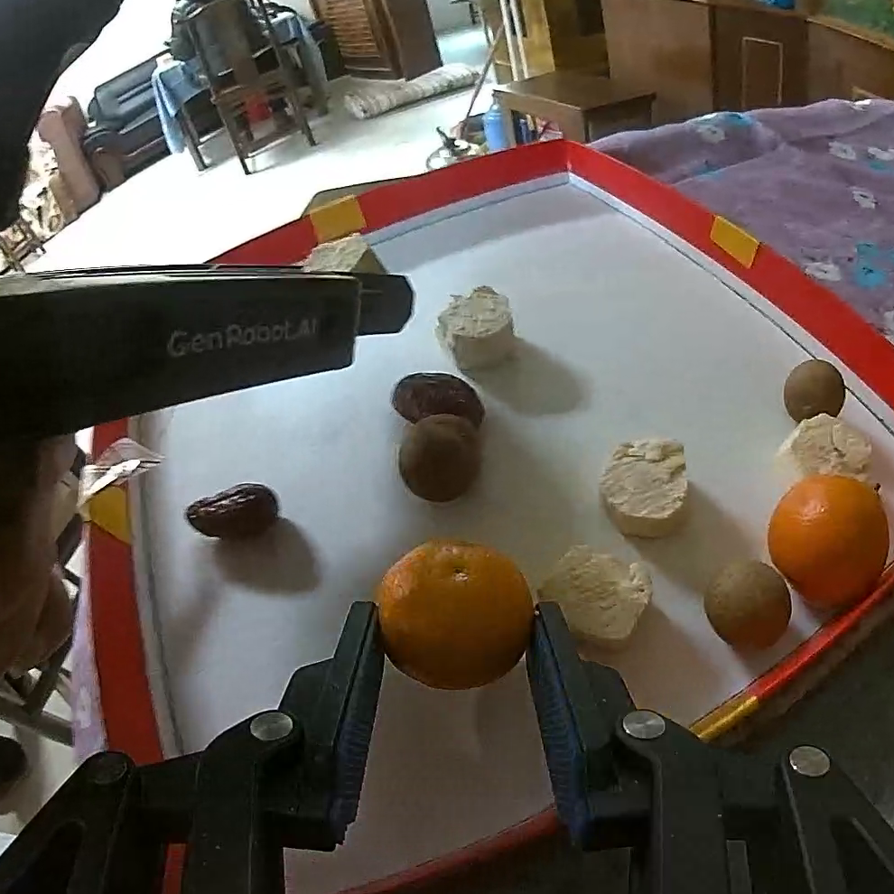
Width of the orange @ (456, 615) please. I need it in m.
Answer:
Probably around 0.032 m.
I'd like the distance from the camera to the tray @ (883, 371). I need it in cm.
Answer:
The tray @ (883, 371) sits about 14.6 cm away.
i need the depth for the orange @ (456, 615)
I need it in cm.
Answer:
Depth: 10.5 cm.
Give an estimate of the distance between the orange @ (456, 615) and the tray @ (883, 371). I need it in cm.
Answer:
approx 16.8 cm
